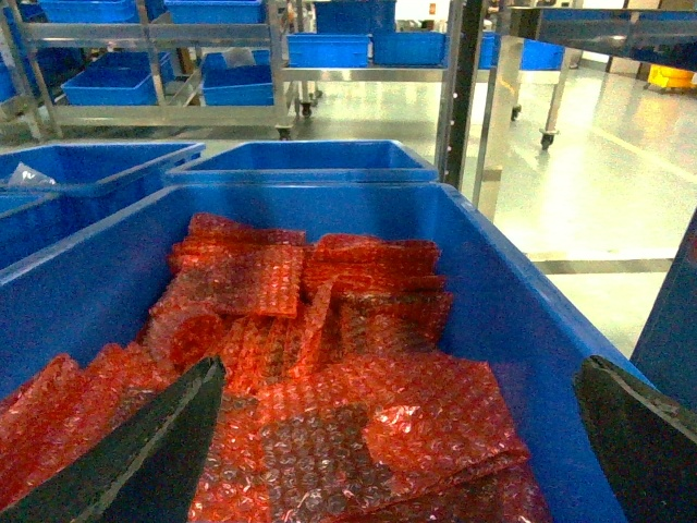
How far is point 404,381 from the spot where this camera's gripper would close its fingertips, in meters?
0.197

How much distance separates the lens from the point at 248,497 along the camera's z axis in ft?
0.744

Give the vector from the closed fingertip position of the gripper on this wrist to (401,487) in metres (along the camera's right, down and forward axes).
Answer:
(0.015, 0.091, 0.127)

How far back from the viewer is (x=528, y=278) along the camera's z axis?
0.276 metres

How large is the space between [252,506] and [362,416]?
7.8 cm

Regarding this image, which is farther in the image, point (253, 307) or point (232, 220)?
point (232, 220)

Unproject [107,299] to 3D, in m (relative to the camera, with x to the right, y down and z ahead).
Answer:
(-0.211, 0.025, 0.369)

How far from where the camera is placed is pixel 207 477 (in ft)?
0.764

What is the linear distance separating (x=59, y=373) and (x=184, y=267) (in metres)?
0.198

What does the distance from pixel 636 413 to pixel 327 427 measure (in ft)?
0.665

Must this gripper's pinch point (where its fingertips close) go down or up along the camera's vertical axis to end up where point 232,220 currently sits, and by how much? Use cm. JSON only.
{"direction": "up", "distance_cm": 8.1}

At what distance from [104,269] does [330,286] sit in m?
0.196

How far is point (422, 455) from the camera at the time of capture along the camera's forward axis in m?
0.244

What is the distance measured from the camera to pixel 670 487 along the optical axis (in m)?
0.075

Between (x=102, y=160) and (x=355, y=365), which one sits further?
(x=102, y=160)

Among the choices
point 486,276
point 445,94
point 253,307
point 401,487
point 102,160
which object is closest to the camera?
point 401,487

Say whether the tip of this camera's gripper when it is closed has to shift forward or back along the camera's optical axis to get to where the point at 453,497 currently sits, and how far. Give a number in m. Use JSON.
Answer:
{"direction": "forward", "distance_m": 0.130}

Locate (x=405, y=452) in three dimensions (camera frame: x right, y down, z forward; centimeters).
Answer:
(2.8, 10.3, 24.5)

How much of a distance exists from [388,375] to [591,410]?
206 millimetres

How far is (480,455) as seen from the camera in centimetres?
24.2

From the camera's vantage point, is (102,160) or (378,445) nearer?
(378,445)

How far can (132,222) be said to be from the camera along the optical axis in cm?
41.6

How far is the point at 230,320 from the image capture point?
391mm

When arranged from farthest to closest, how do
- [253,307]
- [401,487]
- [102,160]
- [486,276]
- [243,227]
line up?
1. [102,160]
2. [243,227]
3. [253,307]
4. [486,276]
5. [401,487]

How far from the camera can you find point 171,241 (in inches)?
19.50

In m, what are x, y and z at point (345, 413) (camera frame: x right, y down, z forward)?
(-0.007, 0.088, 0.268)

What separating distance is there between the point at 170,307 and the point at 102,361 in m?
0.087
